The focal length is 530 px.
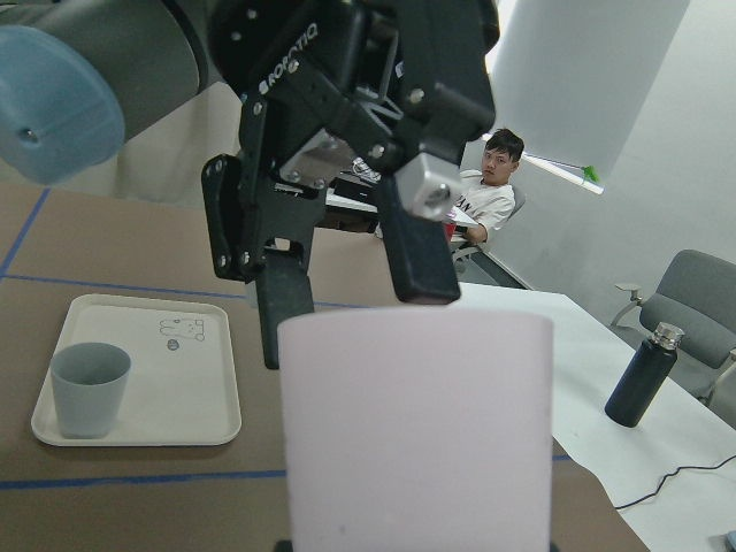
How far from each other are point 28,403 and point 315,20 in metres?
0.594

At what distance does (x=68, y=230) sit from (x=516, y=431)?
106.4cm

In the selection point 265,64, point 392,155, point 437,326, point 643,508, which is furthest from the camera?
point 643,508

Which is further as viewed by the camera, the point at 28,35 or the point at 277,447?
the point at 277,447

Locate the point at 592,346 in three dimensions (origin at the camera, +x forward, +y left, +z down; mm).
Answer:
(1428, -600, 195)

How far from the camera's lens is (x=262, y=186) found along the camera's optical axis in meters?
0.223

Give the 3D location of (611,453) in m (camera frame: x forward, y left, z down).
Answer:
(1.008, -0.459, 0.341)

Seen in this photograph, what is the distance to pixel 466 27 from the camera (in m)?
0.173

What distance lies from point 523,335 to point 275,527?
50.5cm

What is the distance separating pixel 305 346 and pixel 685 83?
10.437ft

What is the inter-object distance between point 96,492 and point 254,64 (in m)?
0.476

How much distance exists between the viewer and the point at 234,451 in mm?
616

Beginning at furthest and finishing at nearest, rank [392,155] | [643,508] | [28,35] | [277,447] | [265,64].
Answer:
1. [643,508]
2. [277,447]
3. [28,35]
4. [265,64]
5. [392,155]

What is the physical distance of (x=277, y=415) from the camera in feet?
2.268

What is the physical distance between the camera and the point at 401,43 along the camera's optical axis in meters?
0.169

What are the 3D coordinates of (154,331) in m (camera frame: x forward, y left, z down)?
(0.780, 0.315, 0.084)

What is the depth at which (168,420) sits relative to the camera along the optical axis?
631mm

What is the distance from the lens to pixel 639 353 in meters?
1.079

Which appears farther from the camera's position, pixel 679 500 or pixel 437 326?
pixel 679 500

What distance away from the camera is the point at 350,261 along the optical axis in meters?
1.231

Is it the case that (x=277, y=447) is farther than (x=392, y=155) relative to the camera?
Yes

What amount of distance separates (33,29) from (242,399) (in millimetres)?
525

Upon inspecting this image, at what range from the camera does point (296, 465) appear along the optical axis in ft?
0.406
